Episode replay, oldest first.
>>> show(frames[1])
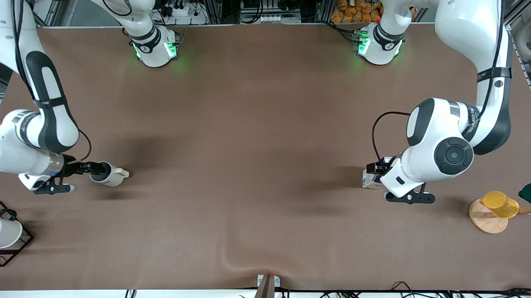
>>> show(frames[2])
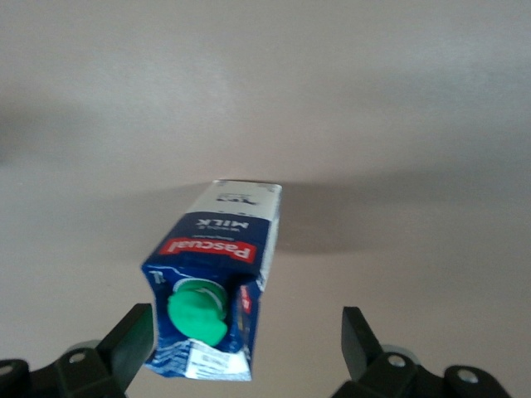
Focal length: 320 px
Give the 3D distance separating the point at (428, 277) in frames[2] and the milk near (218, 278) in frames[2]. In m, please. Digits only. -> 0.295
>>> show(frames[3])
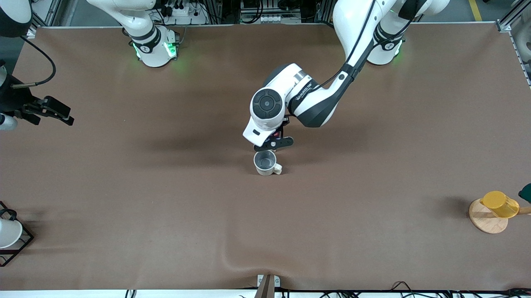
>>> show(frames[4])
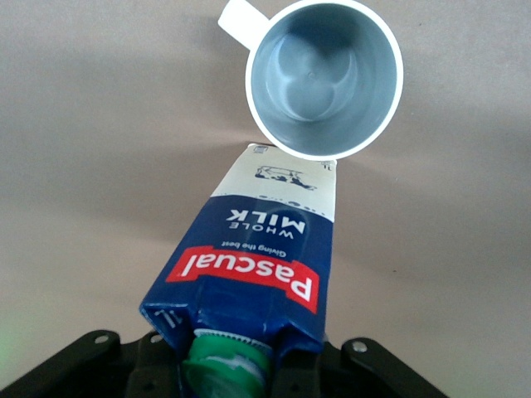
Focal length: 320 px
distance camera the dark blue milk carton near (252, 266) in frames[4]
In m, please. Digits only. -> 0.112
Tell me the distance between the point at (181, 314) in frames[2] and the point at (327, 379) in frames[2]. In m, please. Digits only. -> 0.344
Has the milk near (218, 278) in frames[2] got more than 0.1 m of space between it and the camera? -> Yes.
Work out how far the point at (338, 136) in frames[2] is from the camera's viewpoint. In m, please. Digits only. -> 0.328
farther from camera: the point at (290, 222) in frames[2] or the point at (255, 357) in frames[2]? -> point at (255, 357) in frames[2]
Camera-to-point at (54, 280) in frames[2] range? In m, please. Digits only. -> 0.414
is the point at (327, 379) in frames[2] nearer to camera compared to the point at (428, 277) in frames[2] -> No.
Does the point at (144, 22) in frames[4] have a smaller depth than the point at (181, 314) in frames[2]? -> No.
